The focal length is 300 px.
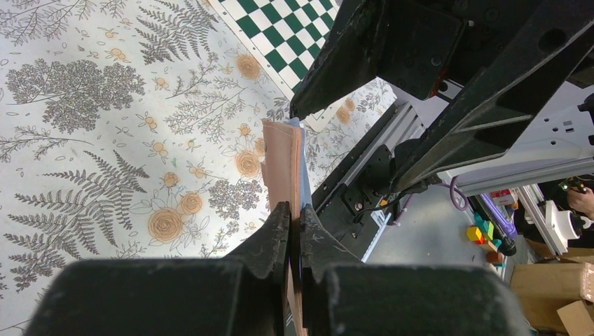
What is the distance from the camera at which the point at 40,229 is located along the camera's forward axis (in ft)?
0.95

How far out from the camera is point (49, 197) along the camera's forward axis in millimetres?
301

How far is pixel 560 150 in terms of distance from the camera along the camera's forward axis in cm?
41.4

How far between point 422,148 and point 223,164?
0.34 meters

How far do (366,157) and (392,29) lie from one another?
1.496 feet

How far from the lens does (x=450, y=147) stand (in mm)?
139

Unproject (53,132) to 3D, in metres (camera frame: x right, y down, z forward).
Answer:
(-0.261, -0.041, 0.317)

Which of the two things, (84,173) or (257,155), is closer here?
(84,173)

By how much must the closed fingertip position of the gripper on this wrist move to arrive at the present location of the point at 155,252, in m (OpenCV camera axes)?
(-0.163, 0.075, 0.196)

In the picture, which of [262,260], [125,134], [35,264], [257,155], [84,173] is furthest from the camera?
[257,155]

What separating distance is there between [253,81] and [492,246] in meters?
0.79

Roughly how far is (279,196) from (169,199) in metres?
0.27

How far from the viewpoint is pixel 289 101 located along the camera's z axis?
0.54 m

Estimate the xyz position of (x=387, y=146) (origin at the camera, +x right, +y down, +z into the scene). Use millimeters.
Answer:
(200, -55, 673)

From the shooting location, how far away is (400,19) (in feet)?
0.57

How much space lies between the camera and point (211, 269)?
0.110 feet

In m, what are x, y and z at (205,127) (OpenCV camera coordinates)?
(-0.132, -0.063, 0.427)

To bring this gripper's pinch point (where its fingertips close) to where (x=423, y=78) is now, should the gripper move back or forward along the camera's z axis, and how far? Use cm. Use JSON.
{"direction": "forward", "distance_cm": 3.1}

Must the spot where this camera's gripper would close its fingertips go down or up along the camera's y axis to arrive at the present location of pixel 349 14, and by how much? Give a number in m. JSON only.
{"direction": "up", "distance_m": 0.098}

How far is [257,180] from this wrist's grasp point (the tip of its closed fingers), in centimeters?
31.2

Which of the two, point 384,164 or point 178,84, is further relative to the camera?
point 384,164

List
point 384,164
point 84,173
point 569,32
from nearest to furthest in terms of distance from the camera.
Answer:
point 569,32 → point 84,173 → point 384,164

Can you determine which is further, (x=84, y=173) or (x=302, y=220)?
(x=84, y=173)

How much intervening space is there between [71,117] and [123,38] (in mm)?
129

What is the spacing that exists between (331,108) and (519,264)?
3.32 meters

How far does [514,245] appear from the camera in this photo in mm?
899

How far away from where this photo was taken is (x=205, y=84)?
0.45 meters
